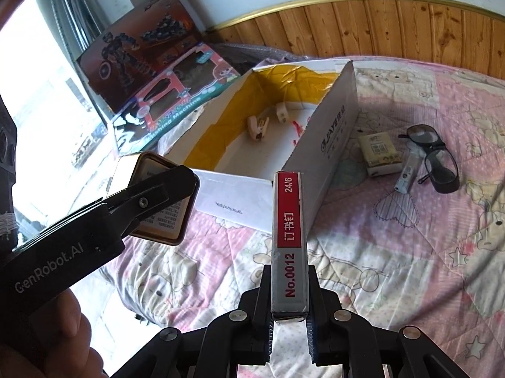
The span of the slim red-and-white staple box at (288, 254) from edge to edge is 1.4 centimetres.
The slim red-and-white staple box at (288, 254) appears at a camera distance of 9.2 centimetres.
